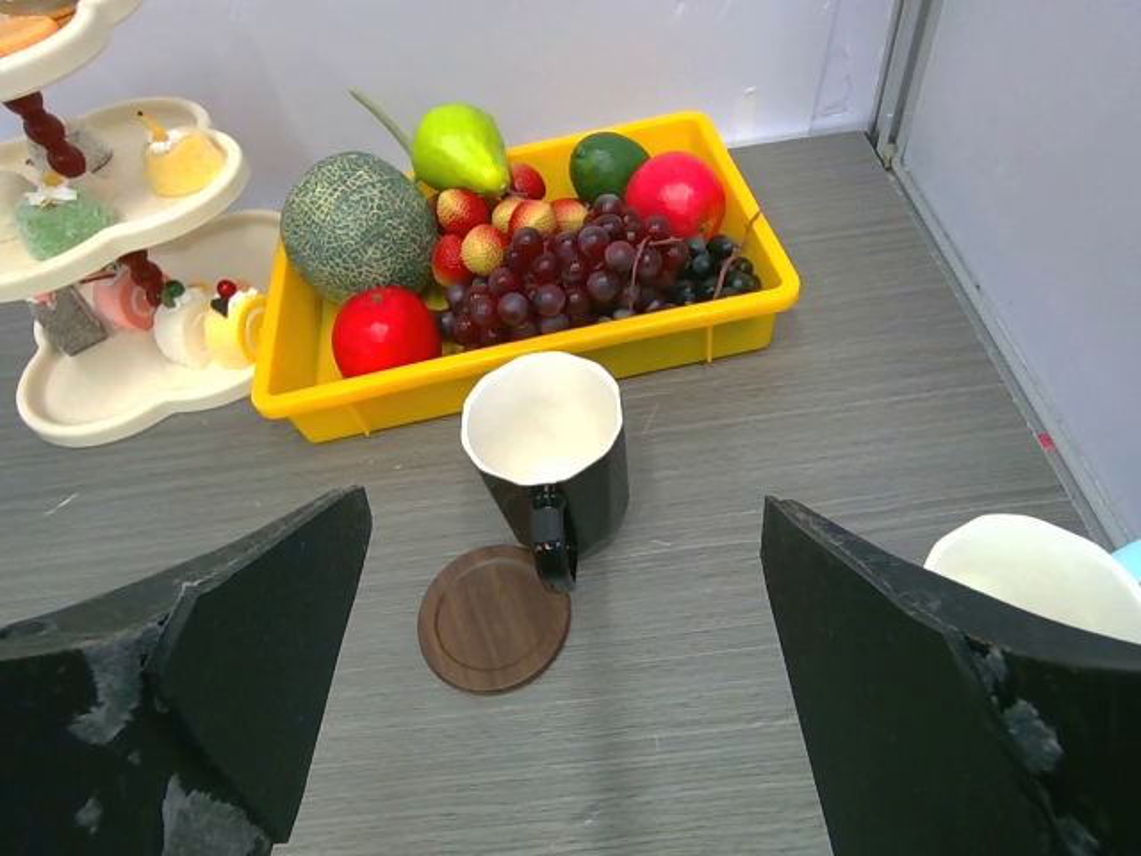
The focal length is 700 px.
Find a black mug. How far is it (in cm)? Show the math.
Position in the image: (541, 428)
Edges: (509, 362), (611, 537)
Size in pixels = √((611 − 509)² + (537 − 362)²) = 203 px
Actual size ≈ 11.5 cm
Depth = focal length × actual size / size in pixels = 700 × 11.5 / 203 = 39.7 cm
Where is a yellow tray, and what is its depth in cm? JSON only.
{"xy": [706, 329], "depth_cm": 46.7}
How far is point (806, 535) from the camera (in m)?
0.121
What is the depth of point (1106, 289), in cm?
42.6
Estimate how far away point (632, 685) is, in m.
0.375
